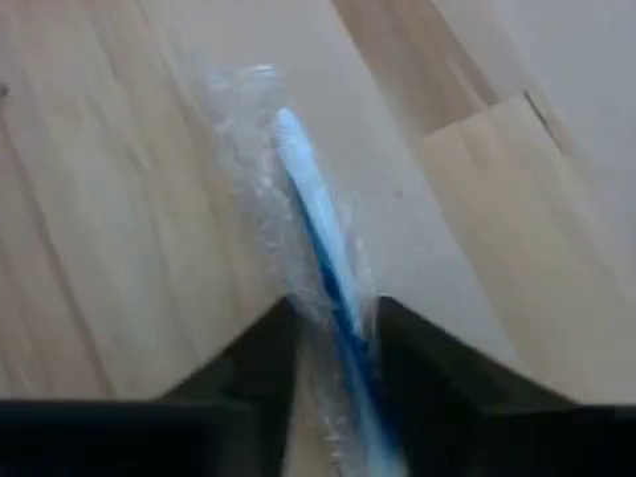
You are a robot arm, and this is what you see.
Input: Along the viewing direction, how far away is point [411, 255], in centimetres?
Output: Approximately 10.3 centimeters
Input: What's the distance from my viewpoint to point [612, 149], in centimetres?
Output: Approximately 11.1 centimeters
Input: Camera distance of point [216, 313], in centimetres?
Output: Approximately 9.4 centimeters
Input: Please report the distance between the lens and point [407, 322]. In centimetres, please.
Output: Approximately 9.0 centimeters
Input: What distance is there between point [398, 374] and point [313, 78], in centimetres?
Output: Approximately 7.2 centimeters
